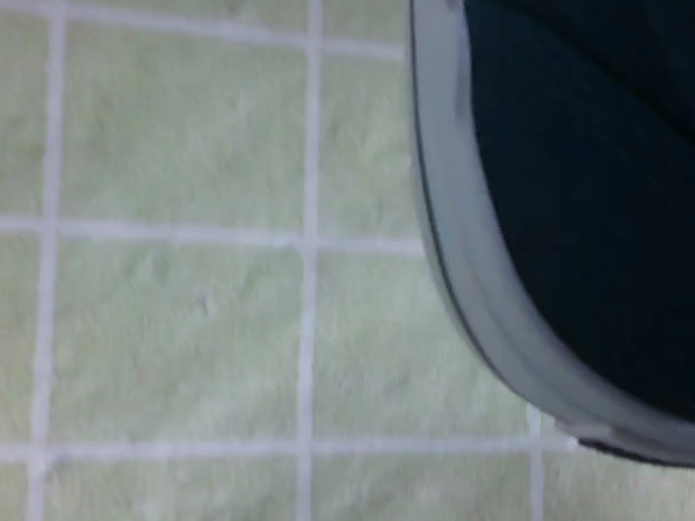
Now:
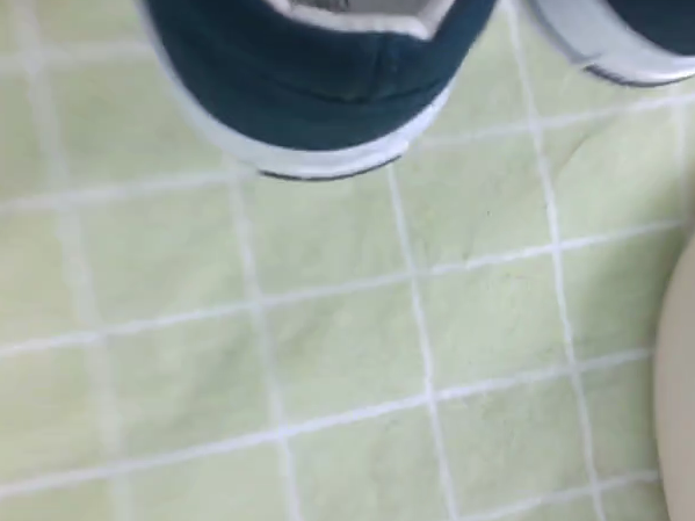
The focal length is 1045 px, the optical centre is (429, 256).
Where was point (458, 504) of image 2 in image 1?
out of view
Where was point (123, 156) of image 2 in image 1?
[157, 182]
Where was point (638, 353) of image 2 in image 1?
out of view
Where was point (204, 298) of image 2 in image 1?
[226, 422]
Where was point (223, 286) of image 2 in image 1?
[257, 408]
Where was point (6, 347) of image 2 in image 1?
out of view
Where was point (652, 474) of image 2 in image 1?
out of view
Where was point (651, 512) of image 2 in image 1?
out of view
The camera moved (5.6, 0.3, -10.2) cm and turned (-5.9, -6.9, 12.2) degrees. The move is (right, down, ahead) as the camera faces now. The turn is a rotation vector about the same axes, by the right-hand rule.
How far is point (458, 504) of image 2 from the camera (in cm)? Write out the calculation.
Same point in image 1: out of view, so can't triangulate
Depth by eye: about 32.3 cm
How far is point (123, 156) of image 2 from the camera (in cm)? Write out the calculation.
Same point in image 1: (157, 182)
Lens distortion: small
Without the rotation = (157, 182) rotated by (5.9, 6.9, -12.2) degrees = (265, 122)
Parallax in x = 265 - 123 = 142 px
Pixels from centre = 265 - 429 = -164 px
Depth = (focal length * move right - pixels from centre * move ahead) / parallax = (1045 * 5.6 - (-164) * (-10.2)) / 142 = (5852 - 1672.8) / 142 = 4179.2 / 142 = 29.4 cm
